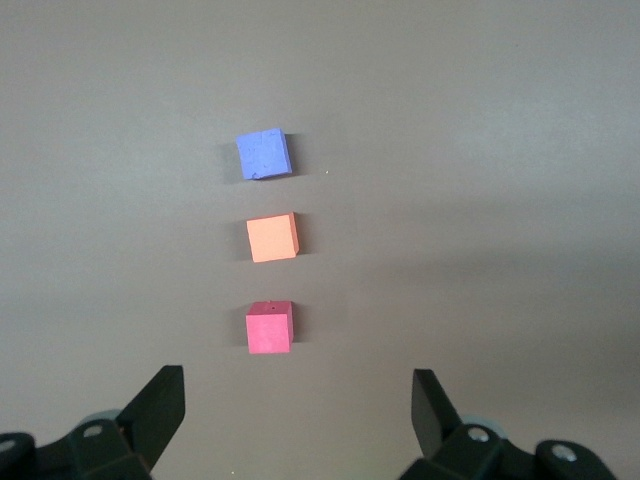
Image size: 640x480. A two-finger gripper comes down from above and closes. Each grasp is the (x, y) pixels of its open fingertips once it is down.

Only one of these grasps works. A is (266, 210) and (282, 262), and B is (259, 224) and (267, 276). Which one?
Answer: A

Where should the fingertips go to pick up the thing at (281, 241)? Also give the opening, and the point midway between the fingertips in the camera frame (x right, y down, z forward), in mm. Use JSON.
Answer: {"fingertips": [[247, 240], [301, 231]], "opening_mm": 81, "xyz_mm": [-71, -12, 566]}

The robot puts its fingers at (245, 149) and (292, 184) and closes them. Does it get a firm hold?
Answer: No

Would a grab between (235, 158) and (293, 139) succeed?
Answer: Yes

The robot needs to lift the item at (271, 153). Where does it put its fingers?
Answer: [[237, 161], [294, 150]]

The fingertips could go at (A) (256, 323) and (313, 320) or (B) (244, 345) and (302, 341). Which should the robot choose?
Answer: B

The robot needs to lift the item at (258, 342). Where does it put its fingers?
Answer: [[244, 327], [297, 325]]

